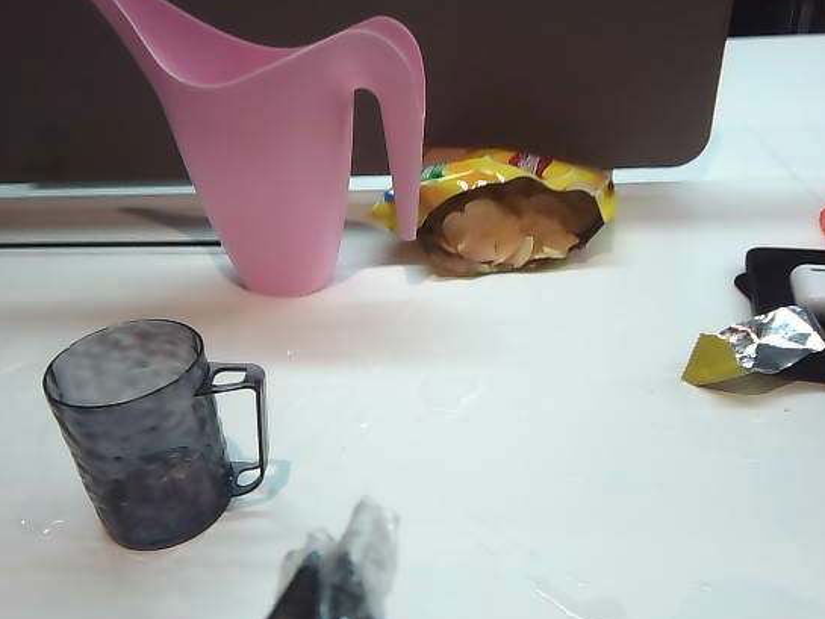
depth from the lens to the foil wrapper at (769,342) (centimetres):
44.2
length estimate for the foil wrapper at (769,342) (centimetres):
9.0
